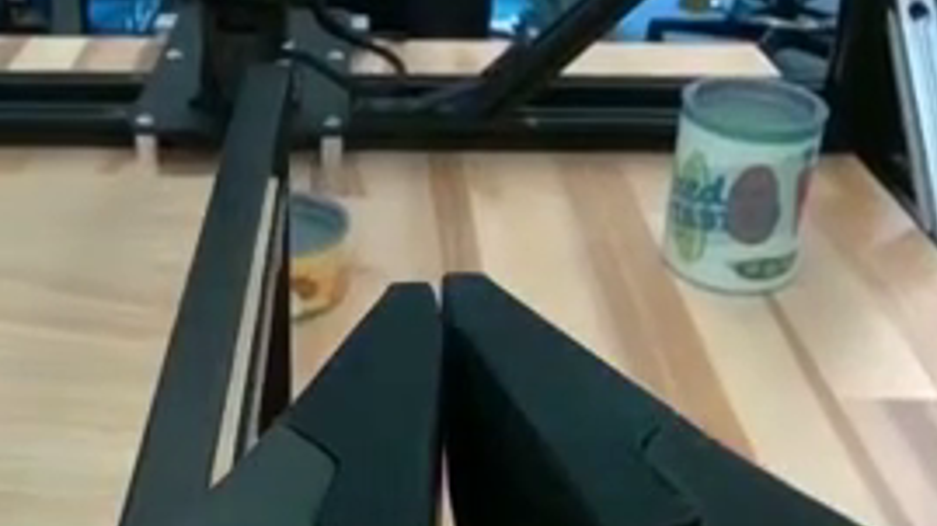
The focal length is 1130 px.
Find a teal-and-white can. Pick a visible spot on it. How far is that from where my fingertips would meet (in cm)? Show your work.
Where the fingertips would meet: pixel (432, 327), depth ≈ 11.0 cm
Teal-and-white can: pixel (754, 120), depth ≈ 51.6 cm
Forward = object depth − fingertip depth = 51.6 − 11.0 = 40.6 cm
Right of the fingertips ≈ 18.5 cm
Down from the fingertips ≈ -2.3 cm
Distance = √(forward² + right² + down²) = √(40.6² + 18.5² + (-2.3)²) = 44.7 cm
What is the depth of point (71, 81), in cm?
71.8
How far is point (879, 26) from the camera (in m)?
0.630
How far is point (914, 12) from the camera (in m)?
0.617
